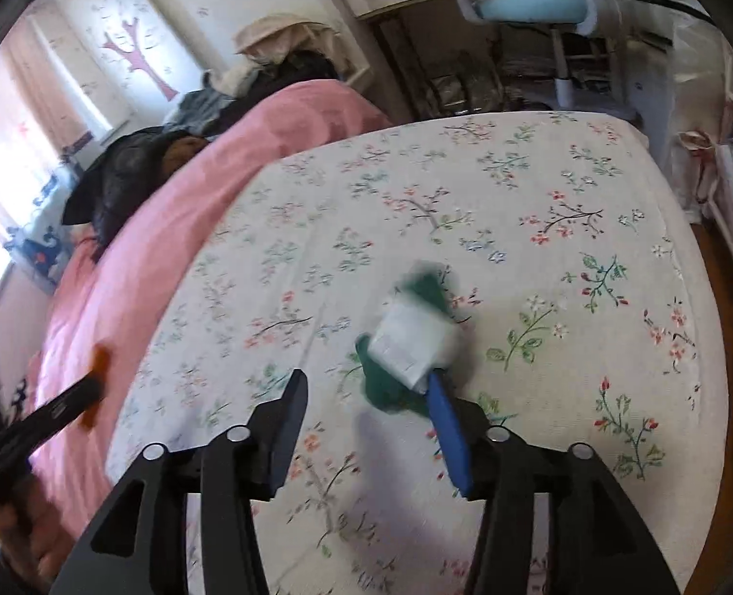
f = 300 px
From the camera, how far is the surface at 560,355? 123 mm
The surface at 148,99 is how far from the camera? 983 mm
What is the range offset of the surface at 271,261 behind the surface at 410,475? 145 mm
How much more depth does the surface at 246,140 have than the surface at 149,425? 237 mm
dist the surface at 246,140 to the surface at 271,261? 337 mm
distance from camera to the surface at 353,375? 170 mm
